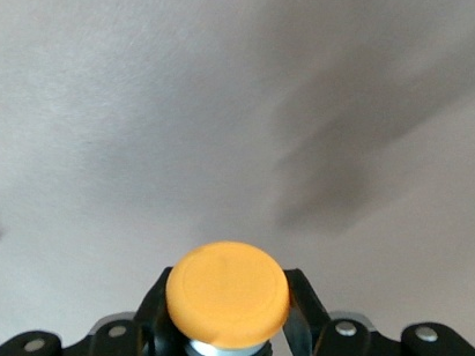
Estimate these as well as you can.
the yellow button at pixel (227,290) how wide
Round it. 4 cm
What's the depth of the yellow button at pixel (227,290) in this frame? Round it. 14 cm
